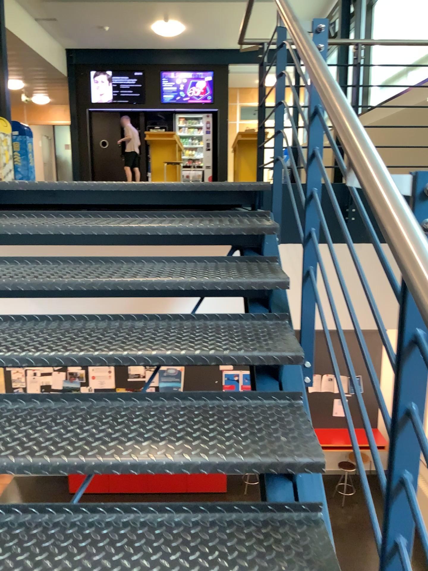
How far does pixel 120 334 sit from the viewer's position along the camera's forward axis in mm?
1577

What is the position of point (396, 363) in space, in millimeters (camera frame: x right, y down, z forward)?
(340, 156, 880)

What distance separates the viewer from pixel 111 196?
2.30 meters

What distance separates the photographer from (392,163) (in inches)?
134

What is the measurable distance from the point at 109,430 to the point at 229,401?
1.24ft

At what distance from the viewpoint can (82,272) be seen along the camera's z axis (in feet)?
5.92

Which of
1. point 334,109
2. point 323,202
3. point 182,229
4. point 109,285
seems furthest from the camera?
point 182,229

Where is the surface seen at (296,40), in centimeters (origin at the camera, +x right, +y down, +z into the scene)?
(22, -62, 123)

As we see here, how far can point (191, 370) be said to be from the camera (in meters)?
1.85

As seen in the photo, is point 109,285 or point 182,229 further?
point 182,229

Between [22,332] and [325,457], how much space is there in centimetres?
104

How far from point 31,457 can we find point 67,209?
1.33 metres

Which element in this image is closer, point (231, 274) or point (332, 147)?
point (332, 147)

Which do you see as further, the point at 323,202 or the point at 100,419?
the point at 323,202

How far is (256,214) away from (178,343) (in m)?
0.93

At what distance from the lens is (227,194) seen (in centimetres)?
232

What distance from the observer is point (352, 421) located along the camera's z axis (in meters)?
1.18

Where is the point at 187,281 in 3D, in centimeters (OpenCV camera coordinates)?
(-9, 1, 174)

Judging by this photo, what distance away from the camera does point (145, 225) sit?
7.01ft

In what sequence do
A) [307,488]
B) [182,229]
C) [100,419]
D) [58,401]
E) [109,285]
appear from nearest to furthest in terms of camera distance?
1. [307,488]
2. [100,419]
3. [58,401]
4. [109,285]
5. [182,229]

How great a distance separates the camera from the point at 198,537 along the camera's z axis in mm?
1141

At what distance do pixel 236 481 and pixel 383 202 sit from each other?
3.15 feet

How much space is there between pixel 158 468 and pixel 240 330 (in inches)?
22.8
